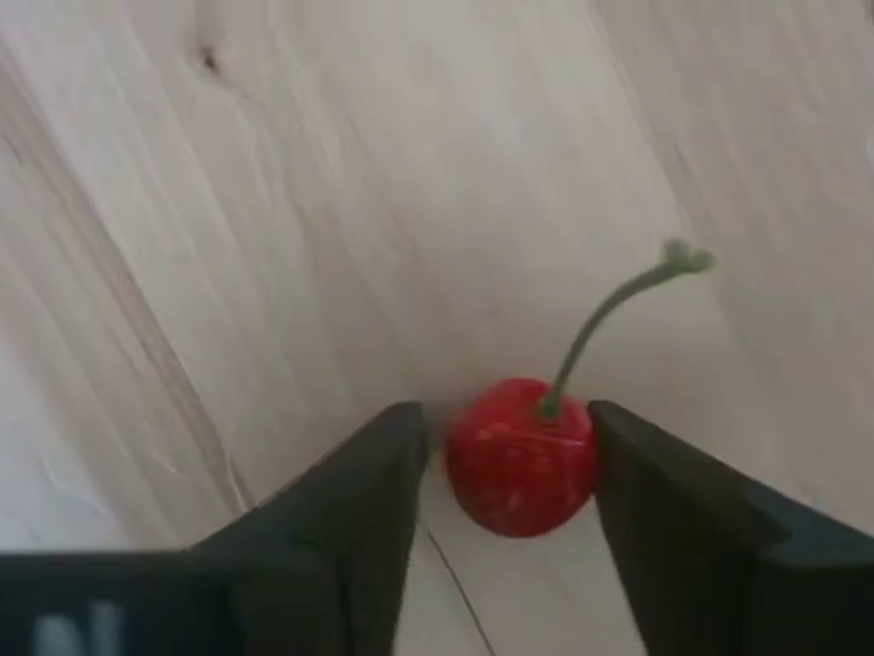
**Question:** How must the red cherry @ (x=521, y=463) translate in the camera frame (left/right, up/down, forward/back) to arrive where the green stem @ (x=587, y=332) is?
**Answer:** 0.6 inches to the right, 0.8 inches up and 0.8 inches forward

**Question:** Is the red cherry too wide for fingers limited to a 2 inches opening?
A. Yes
B. No
**Answer:** B.

